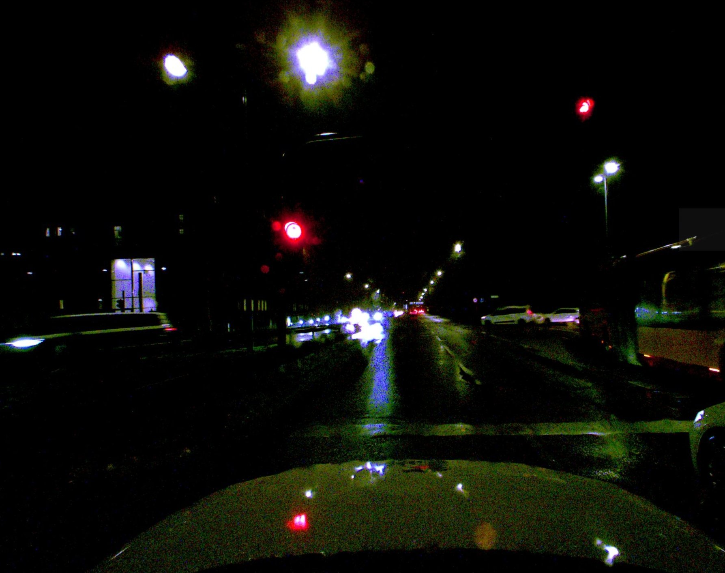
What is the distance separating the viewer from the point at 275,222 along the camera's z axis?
30.5 feet

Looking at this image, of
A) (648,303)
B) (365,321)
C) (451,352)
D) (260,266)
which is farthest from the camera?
(260,266)

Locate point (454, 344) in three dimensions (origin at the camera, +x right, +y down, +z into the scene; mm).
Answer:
(4101, 2534, 16817)

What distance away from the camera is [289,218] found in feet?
30.5

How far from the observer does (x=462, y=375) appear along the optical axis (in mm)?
9019

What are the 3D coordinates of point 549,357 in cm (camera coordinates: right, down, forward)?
(590, 221, 1169)

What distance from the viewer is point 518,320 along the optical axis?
3224 cm

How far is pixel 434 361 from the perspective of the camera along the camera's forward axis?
1180cm

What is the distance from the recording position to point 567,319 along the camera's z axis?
3279 cm

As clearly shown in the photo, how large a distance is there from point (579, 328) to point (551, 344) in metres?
4.27

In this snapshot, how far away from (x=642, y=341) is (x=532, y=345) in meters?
7.23

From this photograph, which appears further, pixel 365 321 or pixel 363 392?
pixel 365 321

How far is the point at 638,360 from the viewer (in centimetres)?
858

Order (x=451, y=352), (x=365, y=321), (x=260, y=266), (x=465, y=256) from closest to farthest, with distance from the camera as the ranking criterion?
(x=451, y=352), (x=365, y=321), (x=465, y=256), (x=260, y=266)

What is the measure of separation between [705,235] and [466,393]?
16.5 feet

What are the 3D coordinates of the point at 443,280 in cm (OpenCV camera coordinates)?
(1444, -104, 6841)

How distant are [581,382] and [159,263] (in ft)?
153

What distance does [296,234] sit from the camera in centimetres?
914

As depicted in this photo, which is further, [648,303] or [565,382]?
[648,303]

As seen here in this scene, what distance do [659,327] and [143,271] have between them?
105ft

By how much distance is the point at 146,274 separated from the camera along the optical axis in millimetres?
30971

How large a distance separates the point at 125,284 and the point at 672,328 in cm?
3256

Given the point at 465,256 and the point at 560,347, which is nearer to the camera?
the point at 560,347
